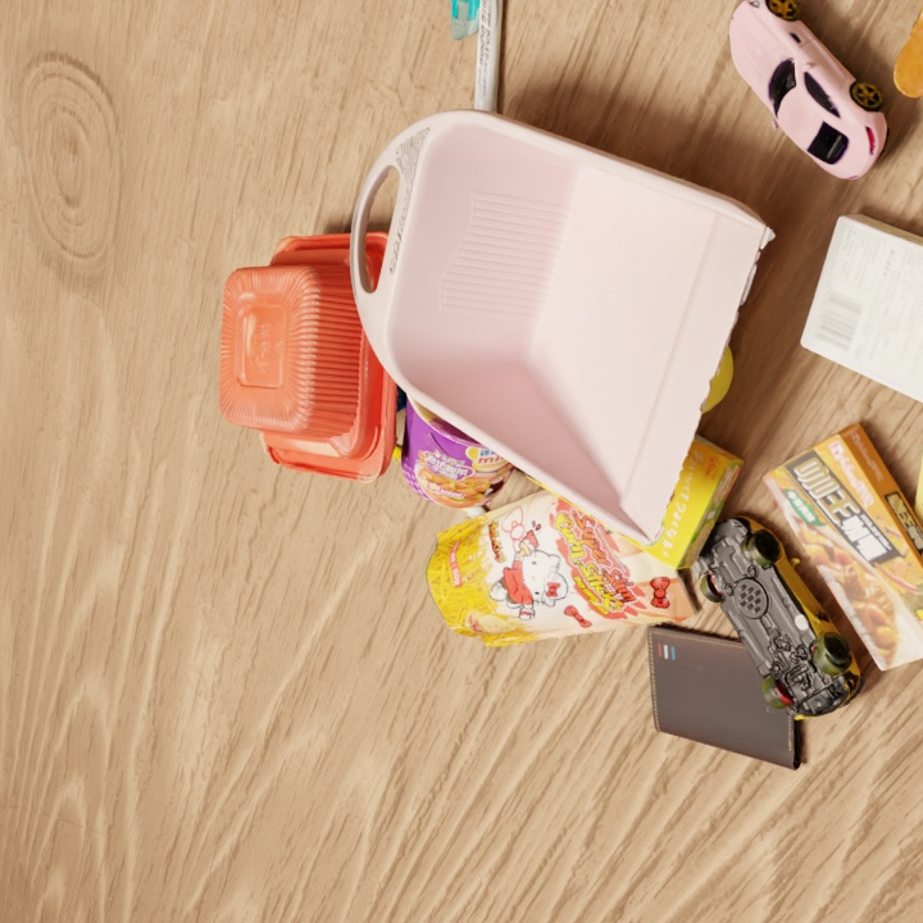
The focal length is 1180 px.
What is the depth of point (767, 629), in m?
0.796
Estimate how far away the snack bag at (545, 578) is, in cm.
91.9
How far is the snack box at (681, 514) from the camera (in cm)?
83.4
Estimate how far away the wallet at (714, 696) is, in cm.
88.8
